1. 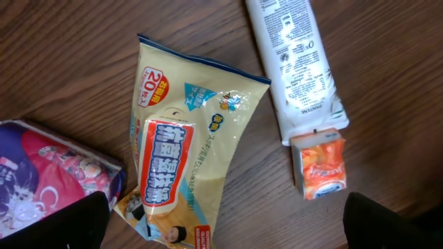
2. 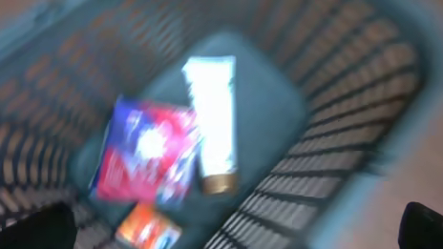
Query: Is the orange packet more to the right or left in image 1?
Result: Right.
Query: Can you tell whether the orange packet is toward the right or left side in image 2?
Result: Left.
